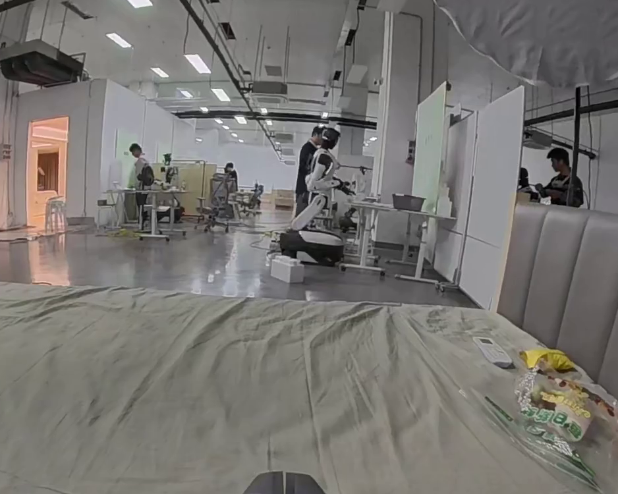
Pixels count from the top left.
Find the depth of the surface at column 35, row 255. [m] Roughly is fine.
4.1 m.
I want to know how far the surface at column 35, row 209 is from the camera. [m] Roughly is fine.
Close to 6.2 m.
Tell me the distance between the camera and the surface at column 82, row 374. [m] Roughly is fine.
Roughly 0.5 m from the viewpoint.
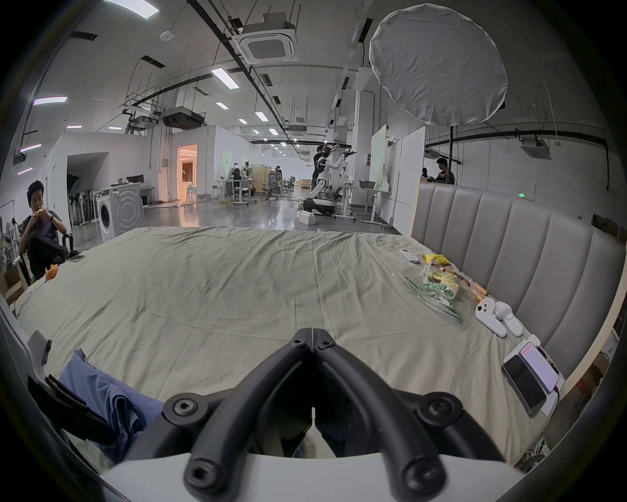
Find the depth of the surface at column 370, row 326. [m] Roughly is fine.
0.4 m.
I want to know how far the surface at column 353, row 105 is from the camera. [m] Roughly is fine.
Close to 5.4 m.
Tell me the distance between the camera and the surface at column 251, row 226. [m] Roughly is fine.
Roughly 3.1 m from the viewpoint.
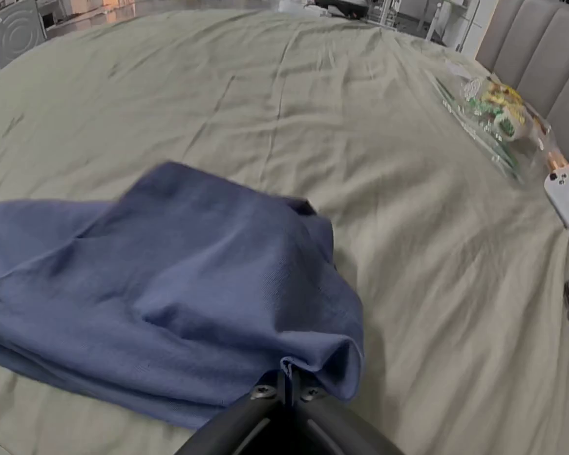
Find the depth of the surface at column 315, row 39. [m] Roughly is fine.
0.5 m.
I want to know how far the surface at column 235, row 72 is from the camera. [m] Roughly is fine.
Close to 0.4 m.
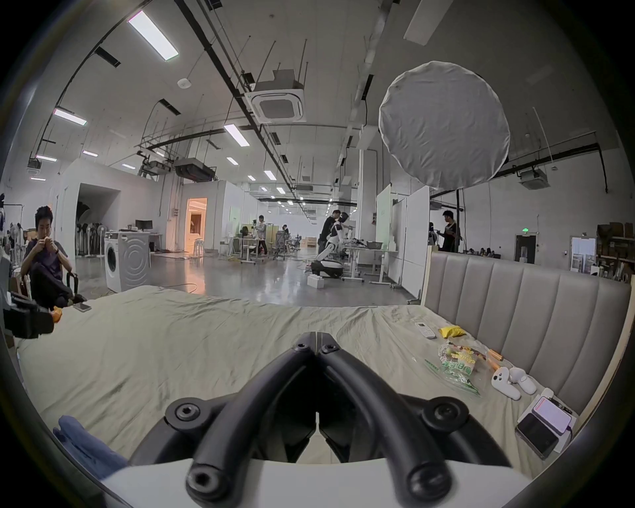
Find the depth of the surface at column 398, row 206. [m] Roughly is fine.
3.8 m.
I want to know how far the surface at column 317, row 209 is from the camera. [m] Roughly is fine.
Close to 7.5 m.
